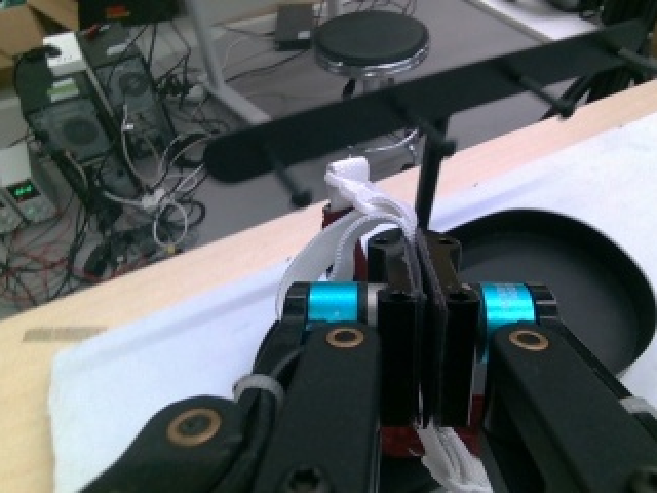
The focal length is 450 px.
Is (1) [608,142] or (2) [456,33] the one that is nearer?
(1) [608,142]

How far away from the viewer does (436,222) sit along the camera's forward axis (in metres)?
0.407

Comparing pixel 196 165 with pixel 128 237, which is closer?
pixel 128 237

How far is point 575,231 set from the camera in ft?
1.161

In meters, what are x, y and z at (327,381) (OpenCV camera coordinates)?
(0.000, 0.019, 0.062)

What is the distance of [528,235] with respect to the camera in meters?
0.378

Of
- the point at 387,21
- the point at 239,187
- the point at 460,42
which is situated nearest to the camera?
the point at 387,21

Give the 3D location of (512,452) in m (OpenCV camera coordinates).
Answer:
(0.029, 0.033, 0.068)

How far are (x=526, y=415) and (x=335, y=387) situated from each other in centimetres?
2.6

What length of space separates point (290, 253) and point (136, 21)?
2.454 meters

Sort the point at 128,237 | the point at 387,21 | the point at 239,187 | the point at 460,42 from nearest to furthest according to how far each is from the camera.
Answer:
the point at 387,21 → the point at 128,237 → the point at 239,187 → the point at 460,42

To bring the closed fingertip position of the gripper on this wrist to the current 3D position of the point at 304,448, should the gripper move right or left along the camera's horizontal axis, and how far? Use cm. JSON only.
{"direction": "left", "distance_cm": 2.2}

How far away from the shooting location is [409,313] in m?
0.078

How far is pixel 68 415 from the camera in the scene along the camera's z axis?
0.320m

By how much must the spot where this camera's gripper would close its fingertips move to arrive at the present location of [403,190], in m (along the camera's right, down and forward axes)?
(0.060, -0.067, 0.351)

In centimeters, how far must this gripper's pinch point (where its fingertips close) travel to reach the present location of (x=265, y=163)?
10.3

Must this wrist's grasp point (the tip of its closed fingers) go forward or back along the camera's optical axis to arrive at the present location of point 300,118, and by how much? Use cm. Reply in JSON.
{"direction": "forward", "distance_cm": 7.6}

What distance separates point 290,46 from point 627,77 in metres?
1.428

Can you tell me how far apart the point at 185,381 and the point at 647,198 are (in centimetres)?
43.8

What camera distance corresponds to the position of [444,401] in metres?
0.079

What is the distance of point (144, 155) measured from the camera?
1.568 meters

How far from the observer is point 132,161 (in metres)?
1.517

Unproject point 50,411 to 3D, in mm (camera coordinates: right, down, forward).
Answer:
(-191, 114, 323)

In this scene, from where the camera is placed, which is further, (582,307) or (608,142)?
(608,142)

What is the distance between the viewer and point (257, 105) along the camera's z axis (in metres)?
1.801

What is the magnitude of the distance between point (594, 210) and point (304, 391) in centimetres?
42.5

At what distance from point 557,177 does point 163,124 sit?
1.422m
